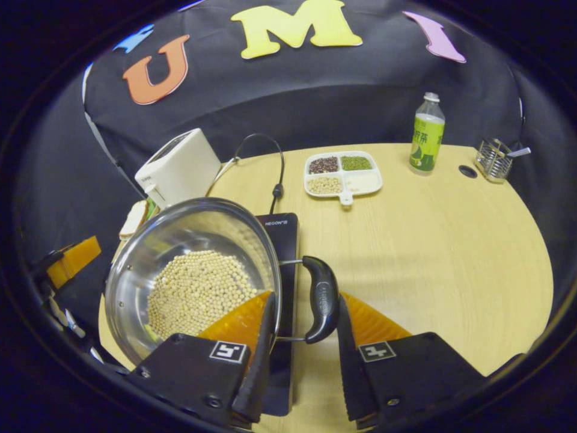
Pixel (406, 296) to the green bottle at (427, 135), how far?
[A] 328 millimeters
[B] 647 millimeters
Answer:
A
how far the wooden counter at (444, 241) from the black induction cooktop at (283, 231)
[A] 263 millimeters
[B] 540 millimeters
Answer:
A
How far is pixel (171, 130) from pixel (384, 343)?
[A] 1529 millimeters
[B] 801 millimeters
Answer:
B
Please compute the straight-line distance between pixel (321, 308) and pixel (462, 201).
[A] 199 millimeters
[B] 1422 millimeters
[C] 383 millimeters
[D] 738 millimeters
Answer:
C
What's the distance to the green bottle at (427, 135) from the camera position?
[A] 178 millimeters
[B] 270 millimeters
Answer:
B
